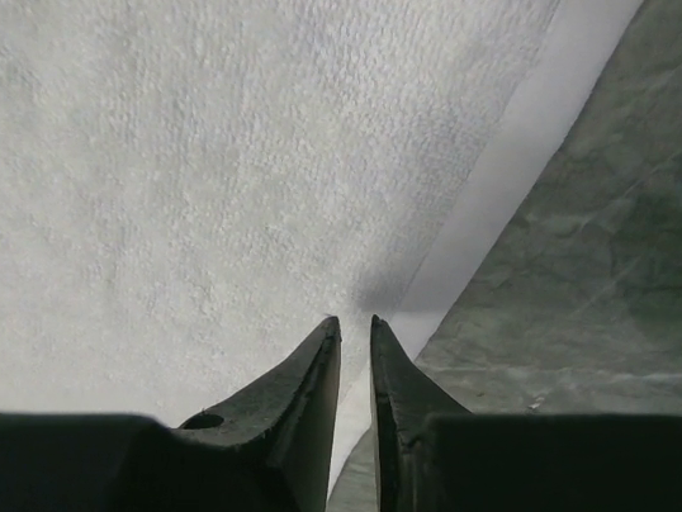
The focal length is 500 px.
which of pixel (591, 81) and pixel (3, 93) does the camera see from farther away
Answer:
Pixel (3, 93), it's more distant.
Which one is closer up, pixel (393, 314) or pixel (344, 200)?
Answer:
That would be pixel (344, 200).
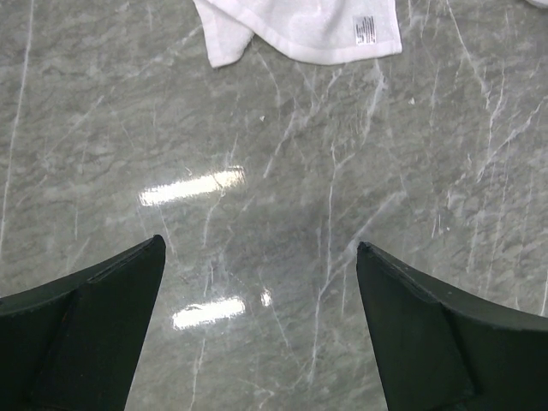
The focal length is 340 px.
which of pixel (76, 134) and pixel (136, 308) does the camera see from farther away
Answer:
Pixel (76, 134), it's more distant.
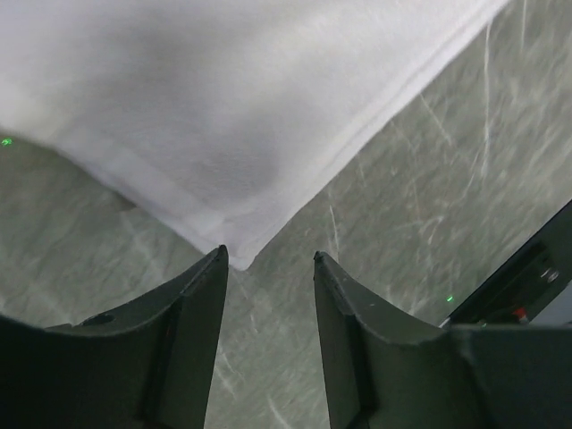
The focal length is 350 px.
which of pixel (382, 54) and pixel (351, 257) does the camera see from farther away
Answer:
Pixel (351, 257), it's more distant.
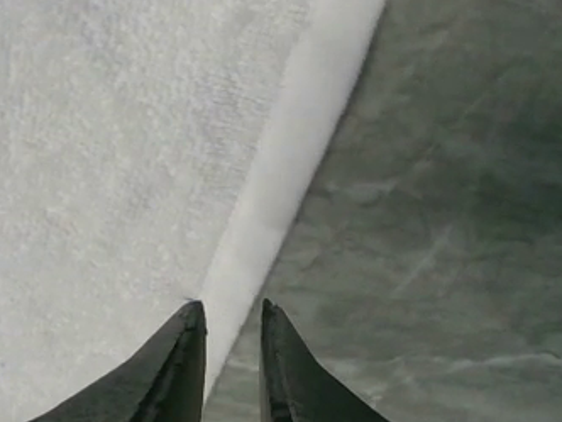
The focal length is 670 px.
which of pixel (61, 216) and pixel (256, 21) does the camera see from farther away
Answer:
Pixel (61, 216), it's more distant.
